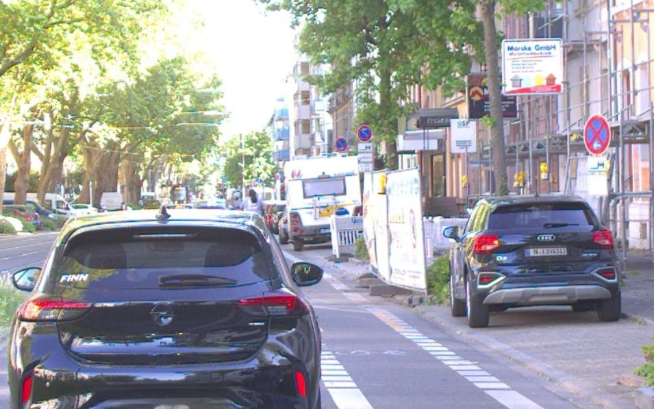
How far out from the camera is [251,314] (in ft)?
39.0

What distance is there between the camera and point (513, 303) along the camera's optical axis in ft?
89.4

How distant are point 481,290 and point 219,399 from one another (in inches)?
680

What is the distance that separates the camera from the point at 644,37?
46.7m

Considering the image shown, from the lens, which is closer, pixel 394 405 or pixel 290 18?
pixel 394 405

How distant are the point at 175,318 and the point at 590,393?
7.62 m

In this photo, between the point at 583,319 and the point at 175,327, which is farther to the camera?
the point at 583,319

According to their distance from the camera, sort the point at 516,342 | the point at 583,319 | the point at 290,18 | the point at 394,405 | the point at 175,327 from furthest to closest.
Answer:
the point at 290,18
the point at 583,319
the point at 516,342
the point at 394,405
the point at 175,327

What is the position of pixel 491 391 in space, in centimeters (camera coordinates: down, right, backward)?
(146, 129, -1853)

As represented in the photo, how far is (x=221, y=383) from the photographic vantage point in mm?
11751

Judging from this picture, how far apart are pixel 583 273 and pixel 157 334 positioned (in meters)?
15.5

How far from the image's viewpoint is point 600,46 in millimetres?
51006

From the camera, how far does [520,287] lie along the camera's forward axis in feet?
88.4

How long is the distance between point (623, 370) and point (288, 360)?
9.21 metres

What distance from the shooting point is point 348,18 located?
5553 cm

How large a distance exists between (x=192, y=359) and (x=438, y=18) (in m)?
40.3

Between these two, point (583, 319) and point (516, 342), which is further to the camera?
point (583, 319)

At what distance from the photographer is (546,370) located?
2134 centimetres

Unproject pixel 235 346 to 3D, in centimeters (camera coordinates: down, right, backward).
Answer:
(72, -46, -1187)

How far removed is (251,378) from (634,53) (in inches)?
1524

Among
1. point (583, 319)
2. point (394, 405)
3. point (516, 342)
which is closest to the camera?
point (394, 405)

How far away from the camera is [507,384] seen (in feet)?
63.3

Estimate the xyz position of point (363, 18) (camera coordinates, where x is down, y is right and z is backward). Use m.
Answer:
(-4.30, 0.84, -54.57)
